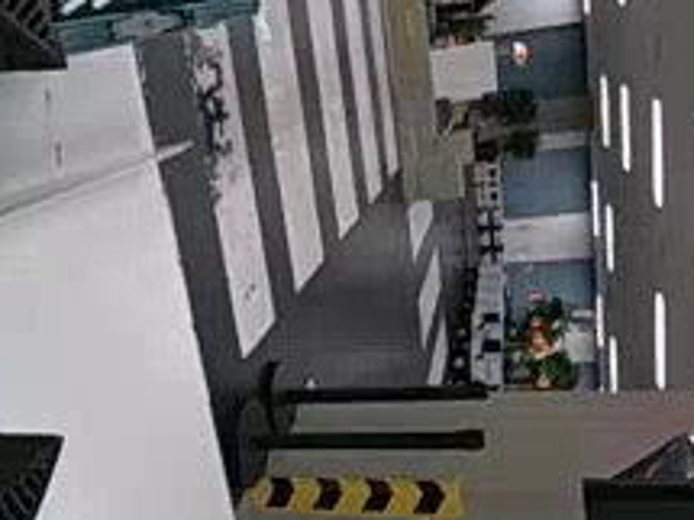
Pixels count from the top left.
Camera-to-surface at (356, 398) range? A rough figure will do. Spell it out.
two hundred ninety-one centimetres
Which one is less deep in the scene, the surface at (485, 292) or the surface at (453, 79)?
the surface at (453, 79)
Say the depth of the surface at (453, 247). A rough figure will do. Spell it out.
one thousand seventy-nine centimetres
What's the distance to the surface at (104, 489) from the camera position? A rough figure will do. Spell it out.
fifty-two centimetres
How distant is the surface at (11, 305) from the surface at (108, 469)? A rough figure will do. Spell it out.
sixteen centimetres
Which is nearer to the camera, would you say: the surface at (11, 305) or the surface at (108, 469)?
the surface at (11, 305)
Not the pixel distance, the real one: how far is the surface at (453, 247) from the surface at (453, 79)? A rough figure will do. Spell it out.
three hundred two centimetres
